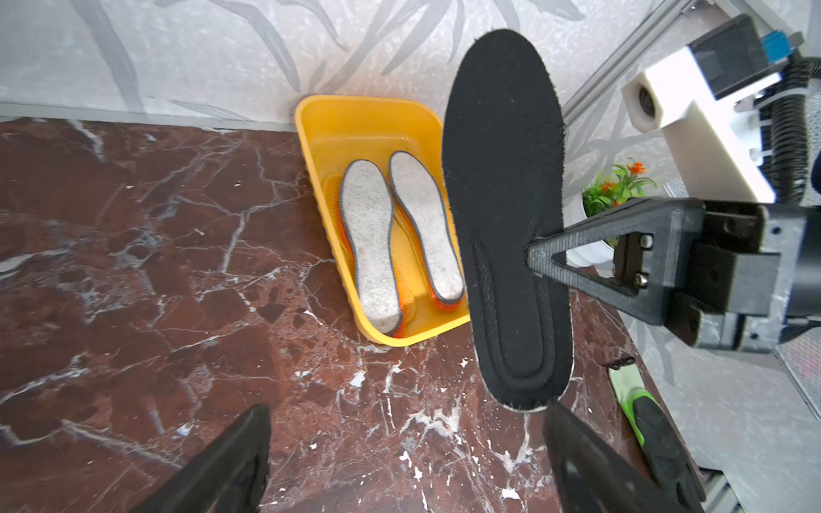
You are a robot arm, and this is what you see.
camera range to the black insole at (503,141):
19.1 centimeters
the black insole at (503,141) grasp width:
6.9 centimeters
